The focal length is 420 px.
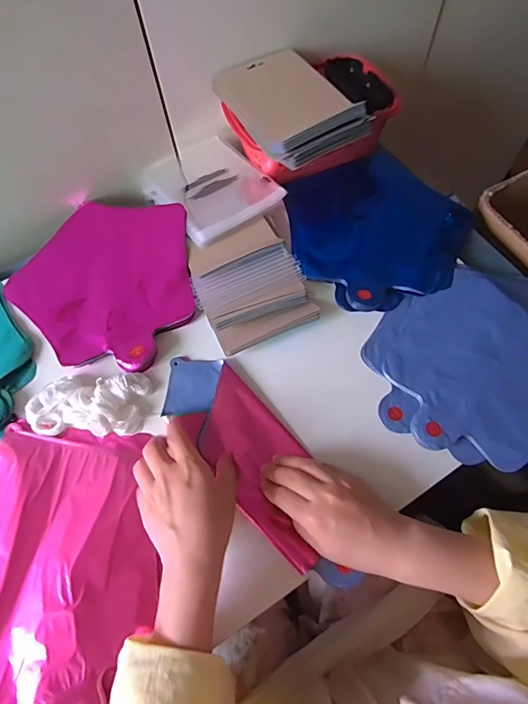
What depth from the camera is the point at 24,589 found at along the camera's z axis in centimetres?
37.1

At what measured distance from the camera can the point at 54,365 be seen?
18.67 inches

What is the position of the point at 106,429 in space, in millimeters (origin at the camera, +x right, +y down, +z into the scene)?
(-160, 78, 423)

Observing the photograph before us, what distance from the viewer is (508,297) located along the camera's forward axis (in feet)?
1.623

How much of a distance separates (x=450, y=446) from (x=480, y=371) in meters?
0.089

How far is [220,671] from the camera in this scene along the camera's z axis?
0.318 metres

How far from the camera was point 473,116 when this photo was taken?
3.525 ft

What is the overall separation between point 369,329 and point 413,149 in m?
0.959

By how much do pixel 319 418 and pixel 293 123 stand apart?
1.320 feet

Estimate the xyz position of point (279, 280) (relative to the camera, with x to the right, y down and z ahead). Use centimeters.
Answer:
(1.8, -8.5, 49.1)

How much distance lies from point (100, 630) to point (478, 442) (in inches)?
15.33

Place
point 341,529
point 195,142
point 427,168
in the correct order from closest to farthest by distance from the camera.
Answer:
1. point 341,529
2. point 195,142
3. point 427,168

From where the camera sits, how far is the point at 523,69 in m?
0.948

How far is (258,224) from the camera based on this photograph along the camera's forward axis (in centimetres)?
53.3

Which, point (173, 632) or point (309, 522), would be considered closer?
point (173, 632)

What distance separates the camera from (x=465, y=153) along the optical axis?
45.98 inches

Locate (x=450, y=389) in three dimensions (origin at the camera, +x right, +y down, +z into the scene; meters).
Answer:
(0.194, 0.039, 0.434)

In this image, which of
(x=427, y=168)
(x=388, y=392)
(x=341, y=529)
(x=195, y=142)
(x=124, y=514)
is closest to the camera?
(x=341, y=529)

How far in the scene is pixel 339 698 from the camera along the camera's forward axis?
381 mm

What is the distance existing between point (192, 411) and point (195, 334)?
9.3 centimetres

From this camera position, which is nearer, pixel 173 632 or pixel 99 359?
pixel 173 632

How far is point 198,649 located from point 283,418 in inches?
8.34
